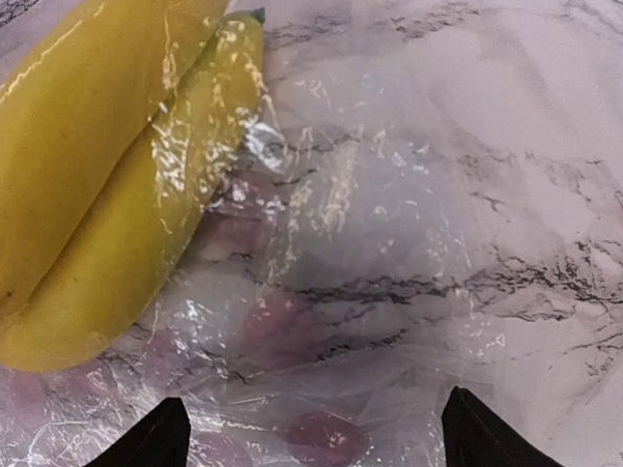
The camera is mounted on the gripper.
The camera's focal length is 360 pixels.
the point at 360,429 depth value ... 4.1 inches
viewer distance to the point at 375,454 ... 4.1 inches
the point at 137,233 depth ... 3.1 inches
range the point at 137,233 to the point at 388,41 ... 4.0 inches
